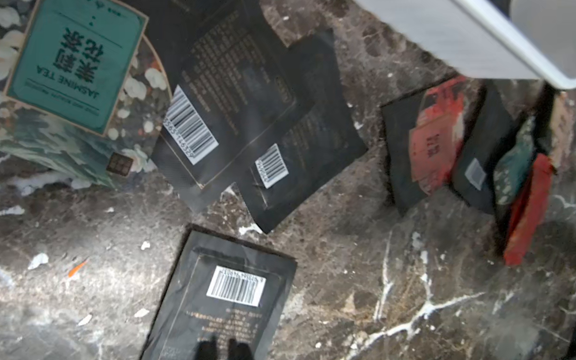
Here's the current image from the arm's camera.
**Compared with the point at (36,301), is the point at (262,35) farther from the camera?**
yes

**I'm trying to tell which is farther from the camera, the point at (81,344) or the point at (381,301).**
the point at (381,301)

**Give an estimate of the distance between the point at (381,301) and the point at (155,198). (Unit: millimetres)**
201 millimeters

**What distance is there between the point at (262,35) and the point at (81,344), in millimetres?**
167 millimeters

